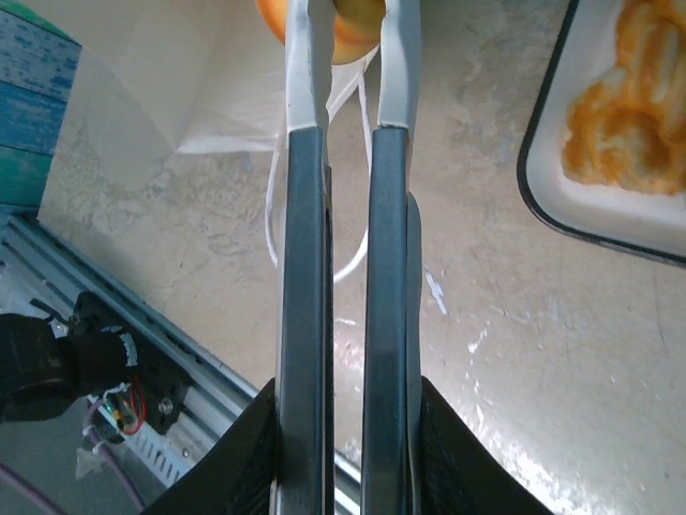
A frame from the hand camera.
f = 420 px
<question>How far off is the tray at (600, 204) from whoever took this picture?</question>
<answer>24.9 cm</answer>
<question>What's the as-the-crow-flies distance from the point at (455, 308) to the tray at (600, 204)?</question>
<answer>11.1 cm</answer>
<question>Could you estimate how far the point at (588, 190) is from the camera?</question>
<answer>25.1 cm</answer>
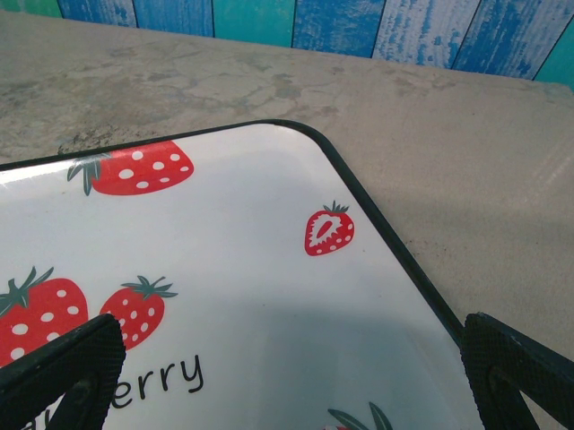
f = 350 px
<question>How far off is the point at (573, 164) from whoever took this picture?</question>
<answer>29.3 cm</answer>
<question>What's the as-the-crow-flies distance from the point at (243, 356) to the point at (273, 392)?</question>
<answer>2.2 cm</answer>
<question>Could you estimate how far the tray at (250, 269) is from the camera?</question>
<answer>20.2 cm</answer>
